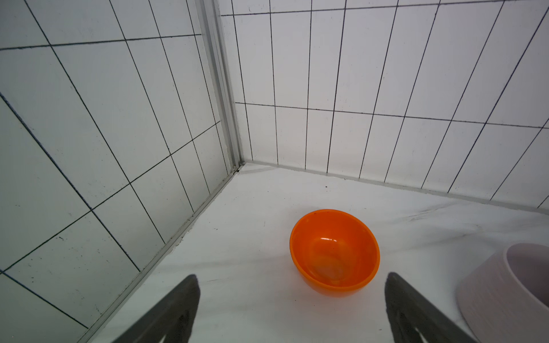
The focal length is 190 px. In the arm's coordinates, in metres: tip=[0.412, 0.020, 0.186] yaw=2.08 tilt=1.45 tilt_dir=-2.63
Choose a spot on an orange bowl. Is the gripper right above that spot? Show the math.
Orange bowl: pixel (334, 252)
Going straight down, the gripper lands: below the picture
Offset right in the picture ≈ 0.076 m
Offset up in the picture ≈ 0.124 m
Picture right, in the arm's axes = (cos(yaw), sin(yaw)) = (cos(2.08), sin(2.08)) = (-0.487, 0.873)
Picture up, in the arm's axes = (-sin(yaw), cos(yaw)) = (-0.873, -0.487)
Move = offset right × picture right + offset up × picture up = 0.076 × (-0.487, 0.873) + 0.124 × (-0.873, -0.487) = (-0.145, 0.006) m
Target = tip + move = (0.412, 0.020) + (-0.145, 0.006) = (0.267, 0.026) m
Length of the move = √((-0.145)² + 0.006²) = 0.145 m
Lined up (within 0.02 m)? 0.145 ≥ 0.02, so no
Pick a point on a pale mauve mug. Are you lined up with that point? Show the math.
Pale mauve mug: pixel (504, 291)
Going straight down, the gripper lands: below the picture
Offset right in the picture ≈ 0.214 m
Offset up in the picture ≈ 0.042 m
Picture right, in the arm's axes = (cos(yaw), sin(yaw)) = (cos(2.08), sin(2.08)) = (-0.487, 0.873)
Picture up, in the arm's axes = (-sin(yaw), cos(yaw)) = (-0.873, -0.487)
Move = offset right × picture right + offset up × picture up = 0.214 × (-0.487, 0.873) + 0.042 × (-0.873, -0.487) = (-0.141, 0.166) m
Target = tip + move = (0.412, 0.020) + (-0.141, 0.166) = (0.271, 0.186) m
Length of the move = √((-0.141)² + 0.166²) = 0.218 m
Lined up (within 0.02 m)? 0.218 ≥ 0.02, so no
